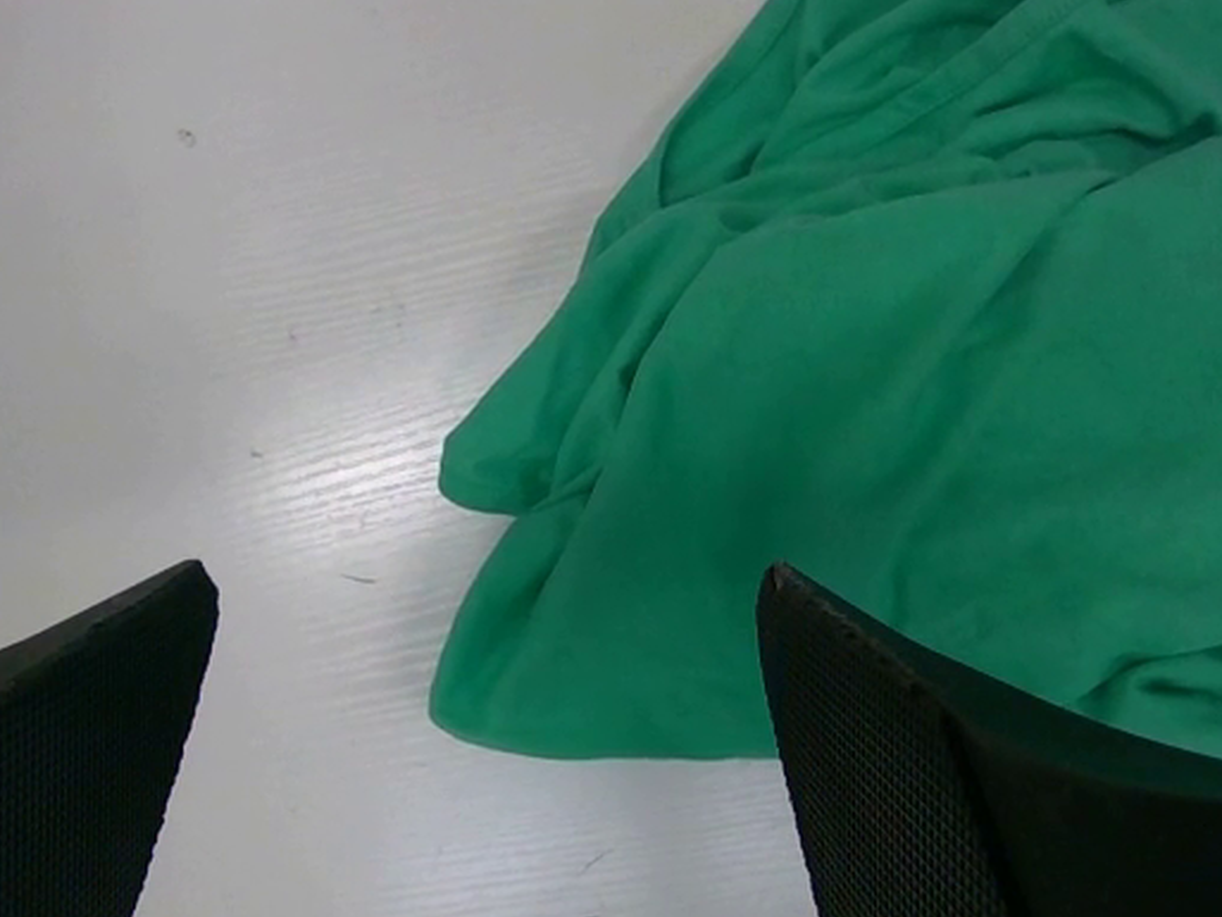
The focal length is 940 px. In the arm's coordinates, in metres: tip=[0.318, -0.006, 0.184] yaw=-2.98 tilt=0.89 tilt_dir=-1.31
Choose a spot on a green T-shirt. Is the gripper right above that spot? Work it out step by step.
Green T-shirt: pixel (915, 329)
Spot straight below the gripper: (554, 527)
Gap right in the image ~ 0.096 m
Gap up in the image ~ 0.054 m
Image right, in the arm's axes = (cos(yaw), sin(yaw)) = (cos(-2.98), sin(-2.98)) = (-0.987, -0.161)
Image up, in the arm's axes = (-sin(yaw), cos(yaw)) = (0.161, -0.987)
Move = gap right * image right + gap up * image up = 0.096 * (-0.987, -0.161) + 0.054 * (0.161, -0.987) = (-0.086, -0.069) m
New position = tip + move = (0.318, -0.006) + (-0.086, -0.069) = (0.232, -0.075) m
Length of the move = sqrt((-0.086)**2 + (-0.069)**2) = 0.110 m
Lined up (within 0.02 m)? 0.110 >= 0.02, so no
